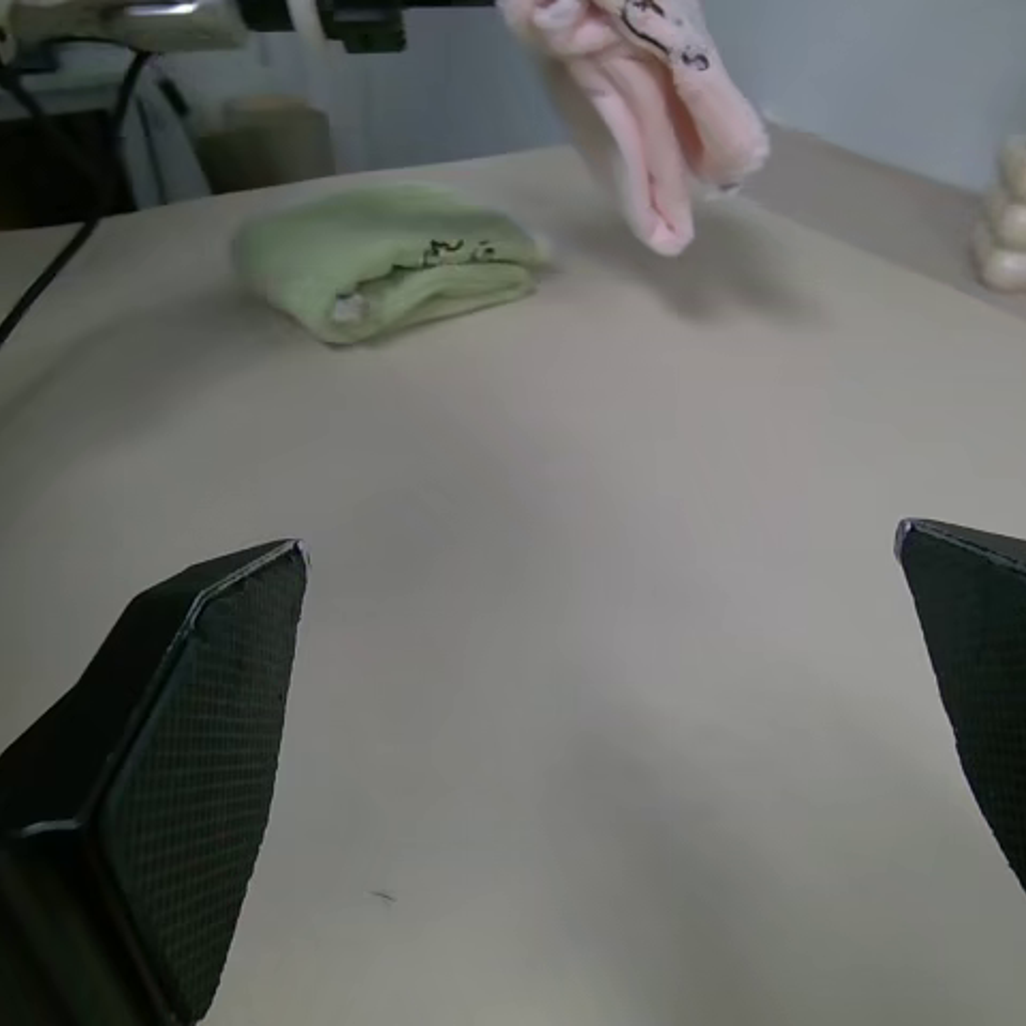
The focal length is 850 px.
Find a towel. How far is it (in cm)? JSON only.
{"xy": [370, 261], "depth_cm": 46.7}
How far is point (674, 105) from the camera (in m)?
0.422
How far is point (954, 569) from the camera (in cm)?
9.0
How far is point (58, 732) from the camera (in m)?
0.061
